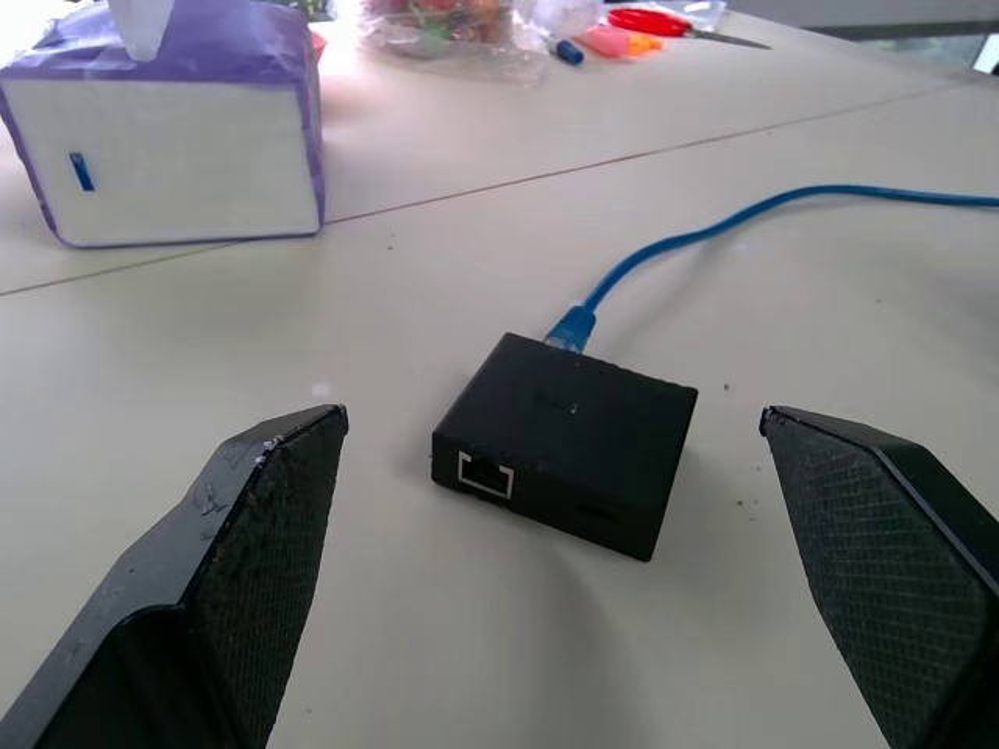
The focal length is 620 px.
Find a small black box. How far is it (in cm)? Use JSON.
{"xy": [556, 436], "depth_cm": 14.5}
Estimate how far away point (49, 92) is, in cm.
19.0
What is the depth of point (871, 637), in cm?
7.2
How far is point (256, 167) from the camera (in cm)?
21.7
